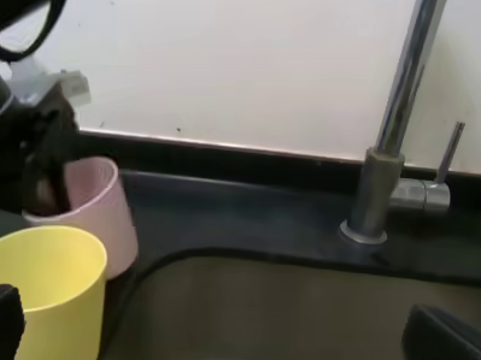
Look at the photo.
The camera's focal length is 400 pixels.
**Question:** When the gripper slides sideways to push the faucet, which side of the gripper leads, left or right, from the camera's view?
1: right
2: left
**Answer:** 1

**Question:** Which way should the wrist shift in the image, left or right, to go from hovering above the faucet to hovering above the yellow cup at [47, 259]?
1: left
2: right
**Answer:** 1

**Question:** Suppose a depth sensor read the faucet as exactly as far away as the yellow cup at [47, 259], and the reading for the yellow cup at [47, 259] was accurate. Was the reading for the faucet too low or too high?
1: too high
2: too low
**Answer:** 2

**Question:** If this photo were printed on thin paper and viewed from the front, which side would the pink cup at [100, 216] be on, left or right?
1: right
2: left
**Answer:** 2

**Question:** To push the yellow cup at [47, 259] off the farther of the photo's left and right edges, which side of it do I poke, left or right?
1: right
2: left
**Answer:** 2

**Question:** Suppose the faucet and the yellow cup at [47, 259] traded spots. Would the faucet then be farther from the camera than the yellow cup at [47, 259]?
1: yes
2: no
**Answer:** 2

